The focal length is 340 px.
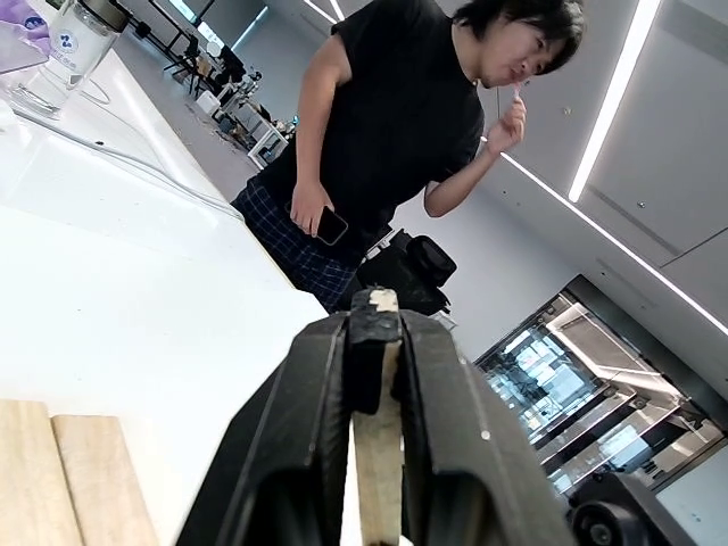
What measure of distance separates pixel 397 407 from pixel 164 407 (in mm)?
270

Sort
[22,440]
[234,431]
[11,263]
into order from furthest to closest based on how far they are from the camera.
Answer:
1. [11,263]
2. [22,440]
3. [234,431]

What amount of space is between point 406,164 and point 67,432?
87.4cm

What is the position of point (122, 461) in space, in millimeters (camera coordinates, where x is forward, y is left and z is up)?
(207, 149, -98)

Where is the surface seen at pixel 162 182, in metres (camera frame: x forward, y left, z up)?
(0.608, 0.367, 0.202)

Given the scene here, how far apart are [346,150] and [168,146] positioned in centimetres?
41.2

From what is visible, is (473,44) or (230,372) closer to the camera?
(230,372)

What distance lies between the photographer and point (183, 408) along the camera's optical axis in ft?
0.956

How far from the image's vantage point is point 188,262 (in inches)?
18.73

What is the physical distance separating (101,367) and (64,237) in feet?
0.532

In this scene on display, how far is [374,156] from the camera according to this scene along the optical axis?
0.886 m

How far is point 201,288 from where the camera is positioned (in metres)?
0.451

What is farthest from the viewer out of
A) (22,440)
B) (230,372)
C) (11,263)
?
(230,372)

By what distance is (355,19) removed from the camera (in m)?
0.826

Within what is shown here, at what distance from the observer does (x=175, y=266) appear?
0.443 metres

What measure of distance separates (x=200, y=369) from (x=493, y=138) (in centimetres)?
91.2

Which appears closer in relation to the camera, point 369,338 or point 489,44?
point 369,338

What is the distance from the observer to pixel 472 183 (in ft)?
3.202

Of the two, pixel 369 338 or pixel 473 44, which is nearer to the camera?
pixel 369 338

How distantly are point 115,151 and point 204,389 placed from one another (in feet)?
1.518

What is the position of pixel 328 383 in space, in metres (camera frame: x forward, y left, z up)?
(0.064, 0.008, -0.016)

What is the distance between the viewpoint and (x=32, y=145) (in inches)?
15.80

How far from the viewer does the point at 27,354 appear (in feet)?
0.748
